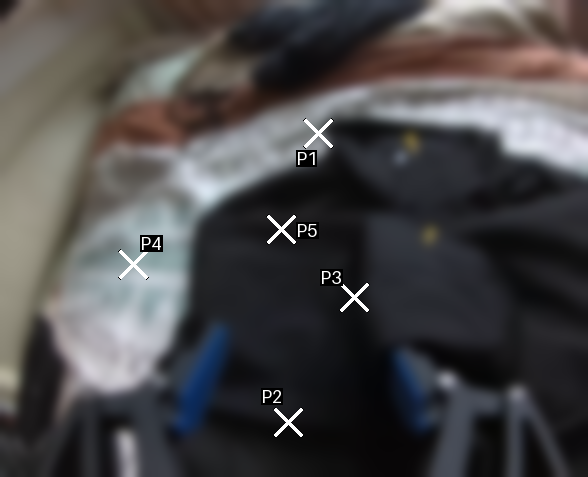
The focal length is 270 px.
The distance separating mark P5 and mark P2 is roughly 21 centimeters.
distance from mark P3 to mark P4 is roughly 44 centimeters
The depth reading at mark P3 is 24 centimeters.
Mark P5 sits 32 centimeters from the camera.
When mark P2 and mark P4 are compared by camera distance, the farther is mark P4.
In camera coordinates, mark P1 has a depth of 43 centimeters.
